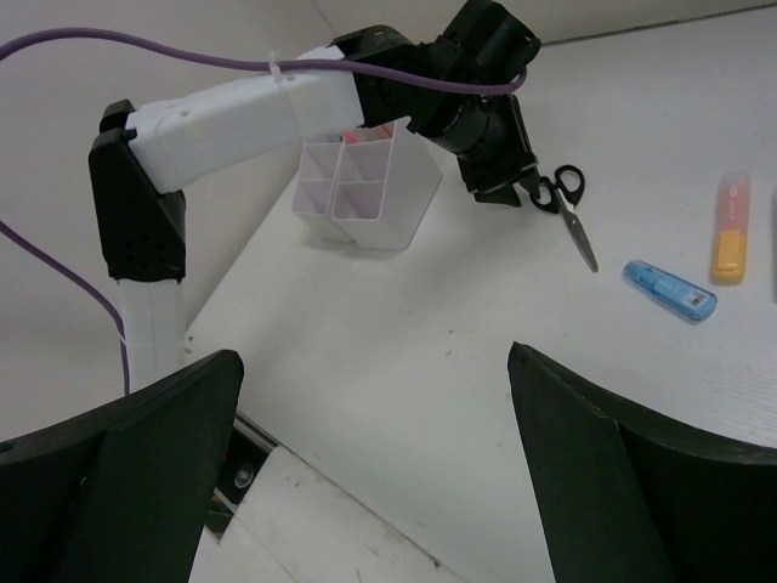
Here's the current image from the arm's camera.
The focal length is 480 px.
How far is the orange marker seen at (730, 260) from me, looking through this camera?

40.3 centimeters

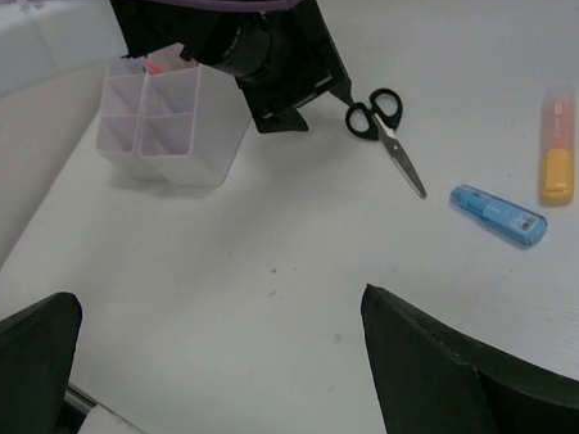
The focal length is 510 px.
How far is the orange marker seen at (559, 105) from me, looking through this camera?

44.5 centimeters

